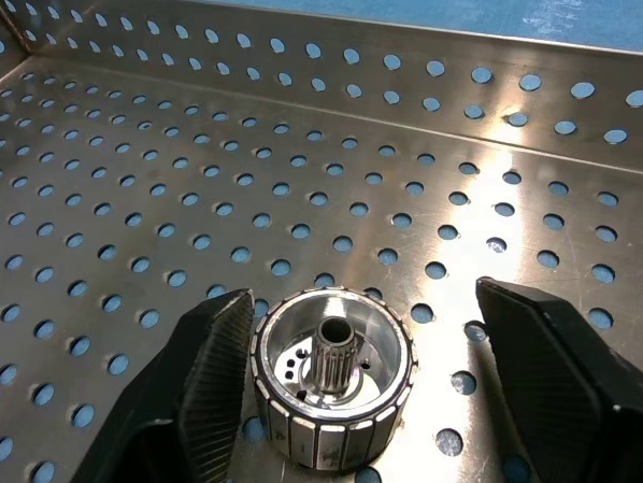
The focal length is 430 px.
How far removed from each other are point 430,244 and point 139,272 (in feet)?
0.33

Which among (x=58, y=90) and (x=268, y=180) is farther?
(x=58, y=90)

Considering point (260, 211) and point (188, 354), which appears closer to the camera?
point (188, 354)

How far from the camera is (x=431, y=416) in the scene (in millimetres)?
106

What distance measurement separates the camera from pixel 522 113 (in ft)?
0.52

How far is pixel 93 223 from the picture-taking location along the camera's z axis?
6.29 inches

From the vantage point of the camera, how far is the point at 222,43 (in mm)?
183

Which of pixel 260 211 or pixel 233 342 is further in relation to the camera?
pixel 260 211

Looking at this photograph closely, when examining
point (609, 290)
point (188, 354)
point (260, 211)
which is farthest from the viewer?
point (260, 211)

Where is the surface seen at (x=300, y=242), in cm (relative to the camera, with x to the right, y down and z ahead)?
(-0.7, 0.1, 14.8)

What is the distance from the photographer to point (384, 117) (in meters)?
0.18

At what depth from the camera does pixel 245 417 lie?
0.358 ft

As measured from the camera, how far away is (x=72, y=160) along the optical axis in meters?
0.18

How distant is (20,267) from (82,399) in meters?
0.06

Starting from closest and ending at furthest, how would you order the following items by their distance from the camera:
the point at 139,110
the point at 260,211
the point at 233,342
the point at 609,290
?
the point at 233,342, the point at 609,290, the point at 260,211, the point at 139,110

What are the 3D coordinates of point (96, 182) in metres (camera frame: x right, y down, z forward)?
(-0.093, -0.024, 0.173)

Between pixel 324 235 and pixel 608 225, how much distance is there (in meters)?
0.10

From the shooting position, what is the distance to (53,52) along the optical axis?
231mm

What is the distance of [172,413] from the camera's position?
6.0 centimetres

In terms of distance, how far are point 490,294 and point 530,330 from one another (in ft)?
0.07

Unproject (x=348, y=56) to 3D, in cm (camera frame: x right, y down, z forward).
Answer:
(1.1, -7.4, 16.7)

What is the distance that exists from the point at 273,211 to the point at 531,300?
10.0cm

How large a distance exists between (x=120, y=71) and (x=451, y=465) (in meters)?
0.23
